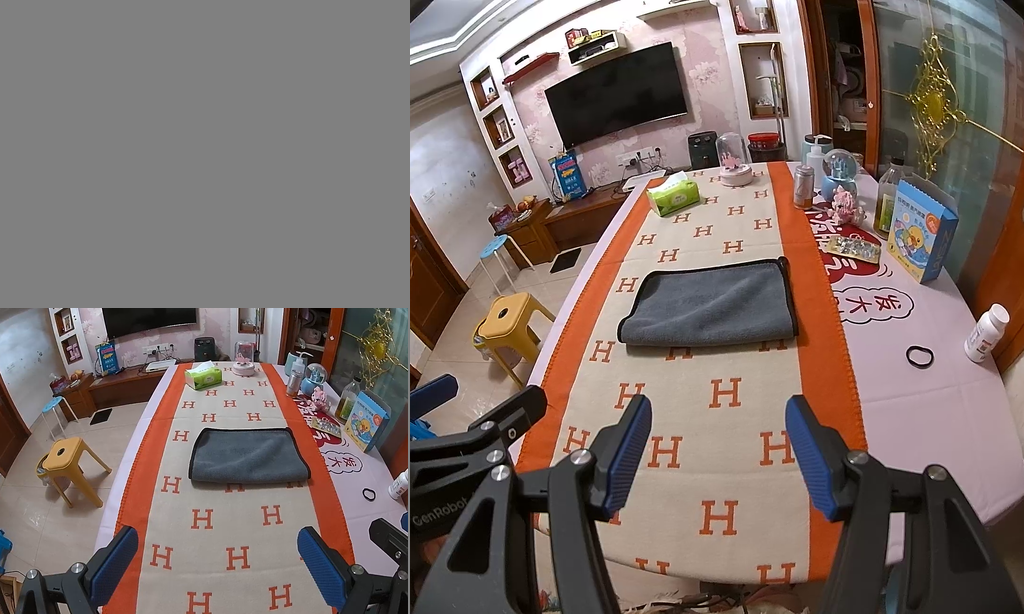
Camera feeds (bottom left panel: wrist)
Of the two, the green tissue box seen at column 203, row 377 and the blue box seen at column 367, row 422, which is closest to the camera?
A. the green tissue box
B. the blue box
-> B.
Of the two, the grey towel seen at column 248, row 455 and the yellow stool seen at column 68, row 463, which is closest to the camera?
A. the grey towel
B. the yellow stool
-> A.
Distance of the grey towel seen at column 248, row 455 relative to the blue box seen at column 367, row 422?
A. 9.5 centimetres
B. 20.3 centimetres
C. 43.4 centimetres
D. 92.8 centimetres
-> C.
